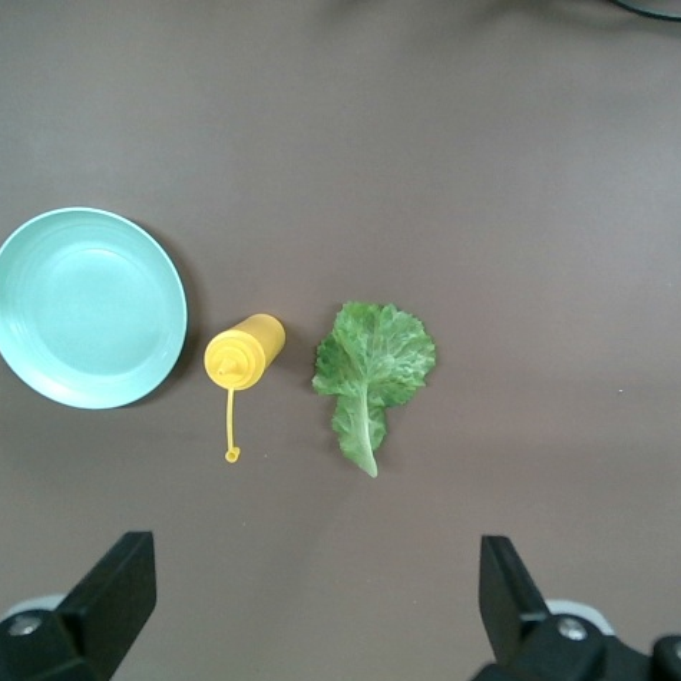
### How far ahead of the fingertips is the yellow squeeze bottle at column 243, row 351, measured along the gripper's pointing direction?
10.5 inches

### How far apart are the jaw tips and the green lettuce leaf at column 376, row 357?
15.6 inches

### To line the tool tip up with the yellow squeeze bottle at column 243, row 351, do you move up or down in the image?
Up

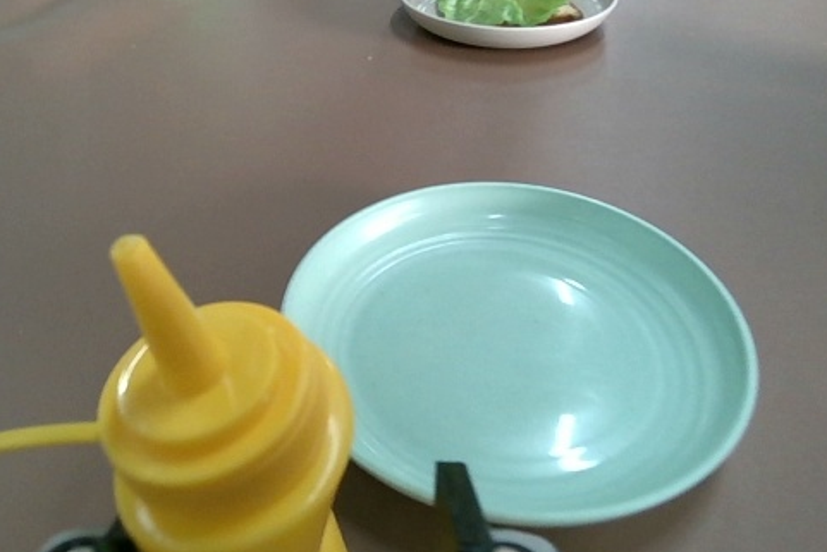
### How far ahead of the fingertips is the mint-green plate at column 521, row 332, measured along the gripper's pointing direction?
5.9 inches

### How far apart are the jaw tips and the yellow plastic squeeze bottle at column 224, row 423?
2.6 inches

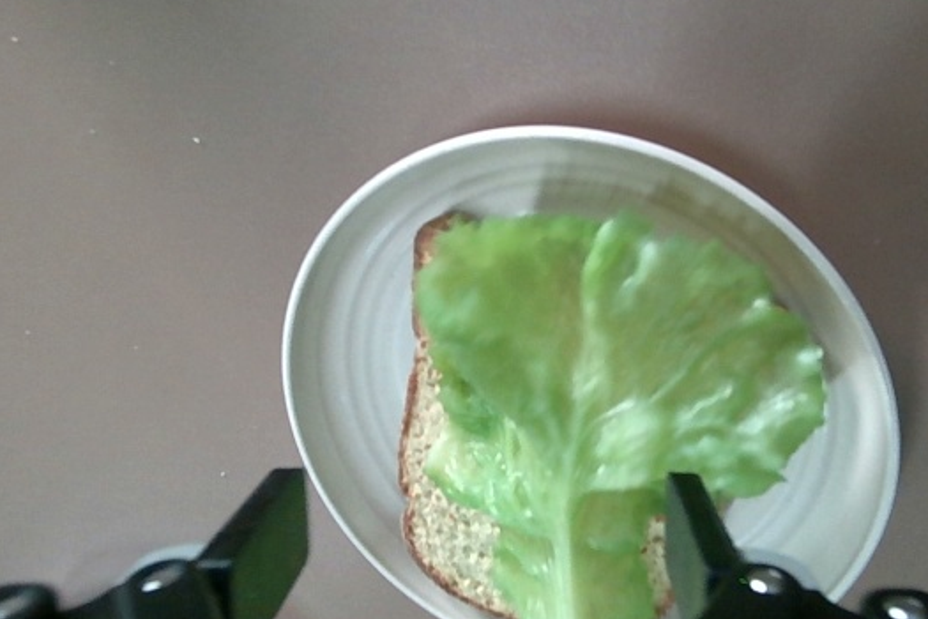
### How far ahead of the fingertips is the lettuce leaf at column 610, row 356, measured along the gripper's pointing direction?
1.4 inches

